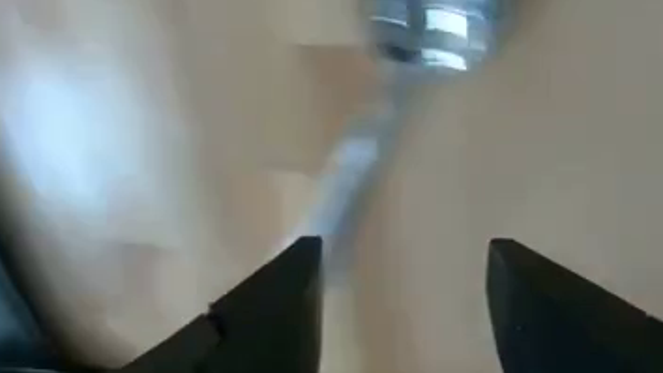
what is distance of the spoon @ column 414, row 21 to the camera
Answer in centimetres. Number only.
16.8
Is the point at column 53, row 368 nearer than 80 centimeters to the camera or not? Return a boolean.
true
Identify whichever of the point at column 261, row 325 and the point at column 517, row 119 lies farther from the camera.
point at column 517, row 119
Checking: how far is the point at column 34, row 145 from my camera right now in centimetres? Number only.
26.1
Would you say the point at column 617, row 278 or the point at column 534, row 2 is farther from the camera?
point at column 617, row 278
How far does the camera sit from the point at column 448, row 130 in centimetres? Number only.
19.6
